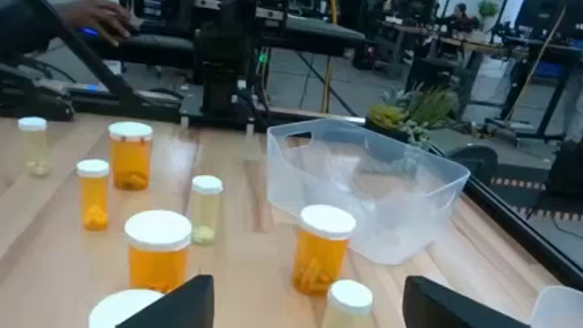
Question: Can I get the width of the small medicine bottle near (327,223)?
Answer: About 40 millimeters.

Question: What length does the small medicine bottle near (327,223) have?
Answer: About 76 millimeters.

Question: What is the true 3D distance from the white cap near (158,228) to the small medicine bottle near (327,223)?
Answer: About 132 millimeters.

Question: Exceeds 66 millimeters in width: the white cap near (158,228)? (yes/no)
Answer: No.

